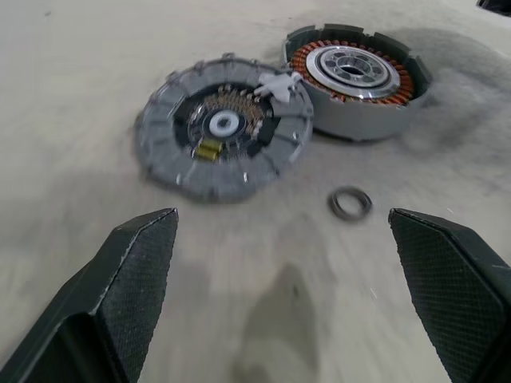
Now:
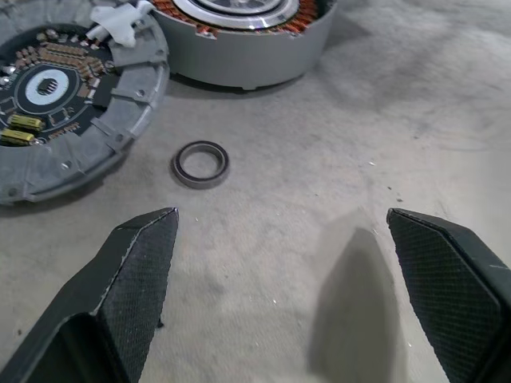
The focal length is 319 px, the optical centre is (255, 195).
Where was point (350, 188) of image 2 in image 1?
hidden
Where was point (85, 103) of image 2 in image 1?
[251, 138]
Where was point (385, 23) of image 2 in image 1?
[463, 99]
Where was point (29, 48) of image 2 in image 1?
[213, 96]
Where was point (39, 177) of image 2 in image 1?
[224, 182]
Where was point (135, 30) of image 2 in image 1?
[290, 92]
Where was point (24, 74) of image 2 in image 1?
[208, 113]
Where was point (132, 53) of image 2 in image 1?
[287, 108]
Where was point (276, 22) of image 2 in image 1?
[384, 94]
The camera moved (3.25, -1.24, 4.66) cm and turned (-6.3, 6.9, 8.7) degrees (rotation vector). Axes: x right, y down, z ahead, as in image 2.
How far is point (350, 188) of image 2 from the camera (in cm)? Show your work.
Match in image 1: hidden, so can't triangulate
Estimated depth ≈ 12.2 cm
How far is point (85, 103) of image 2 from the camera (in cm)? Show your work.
Match in image 1: (251, 138)
Lens distortion: small
With the camera's turn undone = (251, 138) rotated by (6.3, -6.9, -8.7) degrees = (200, 105)
Shift in x = 200 − 85 = 115 px
Pixels from centre = 200 − 255 = -55 px
Depth = (focal length × move right − pixels from centre × move ahead) ÷ shift = (319 × 3.25 − (-55) × 4.66) ÷ 115 = (1036.75 − (-256.3)) ÷ 115 = 1293.05 ÷ 115 = 11.2 cm
